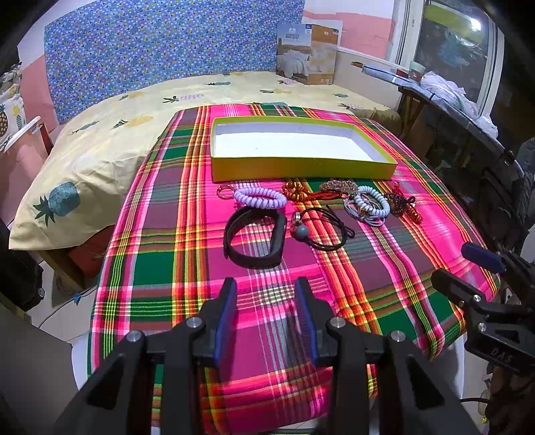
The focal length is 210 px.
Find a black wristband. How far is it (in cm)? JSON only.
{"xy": [246, 215], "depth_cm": 19.4}
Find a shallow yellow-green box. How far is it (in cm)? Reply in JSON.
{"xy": [247, 147], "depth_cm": 30.0}
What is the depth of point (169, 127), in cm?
35.0
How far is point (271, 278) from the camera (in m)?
0.164
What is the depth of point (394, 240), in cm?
20.4
